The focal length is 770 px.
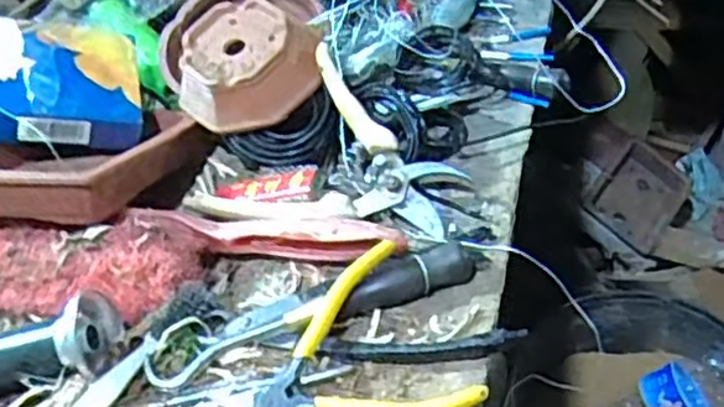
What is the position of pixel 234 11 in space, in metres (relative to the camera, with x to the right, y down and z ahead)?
(-0.088, -0.136, 0.558)

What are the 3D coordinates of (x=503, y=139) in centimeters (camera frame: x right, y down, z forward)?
(9.8, -4.5, 52.8)

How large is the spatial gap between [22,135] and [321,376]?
264mm

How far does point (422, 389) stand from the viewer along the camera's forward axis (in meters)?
0.401

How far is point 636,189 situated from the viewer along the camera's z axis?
45.20 inches

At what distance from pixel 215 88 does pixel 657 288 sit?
0.716 metres

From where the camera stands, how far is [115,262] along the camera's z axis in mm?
461

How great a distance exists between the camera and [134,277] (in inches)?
17.98

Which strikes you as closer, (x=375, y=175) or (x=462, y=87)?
(x=375, y=175)

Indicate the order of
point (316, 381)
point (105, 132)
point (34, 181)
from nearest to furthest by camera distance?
point (316, 381)
point (34, 181)
point (105, 132)

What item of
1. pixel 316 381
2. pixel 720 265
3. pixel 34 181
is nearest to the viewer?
pixel 316 381

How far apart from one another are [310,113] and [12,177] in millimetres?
180

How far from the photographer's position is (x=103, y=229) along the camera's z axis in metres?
0.477

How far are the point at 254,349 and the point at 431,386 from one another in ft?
0.319

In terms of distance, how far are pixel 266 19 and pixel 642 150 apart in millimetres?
810

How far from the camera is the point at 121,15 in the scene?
0.656 metres

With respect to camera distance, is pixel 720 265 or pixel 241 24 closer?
pixel 241 24

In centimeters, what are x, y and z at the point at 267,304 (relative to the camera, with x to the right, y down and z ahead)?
(-5.2, 5.8, 45.6)

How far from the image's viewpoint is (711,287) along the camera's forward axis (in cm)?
97.2

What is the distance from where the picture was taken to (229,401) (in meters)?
0.407

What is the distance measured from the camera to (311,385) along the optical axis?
1.342 feet

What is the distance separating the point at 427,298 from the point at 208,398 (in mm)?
126

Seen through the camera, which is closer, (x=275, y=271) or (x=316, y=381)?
(x=316, y=381)
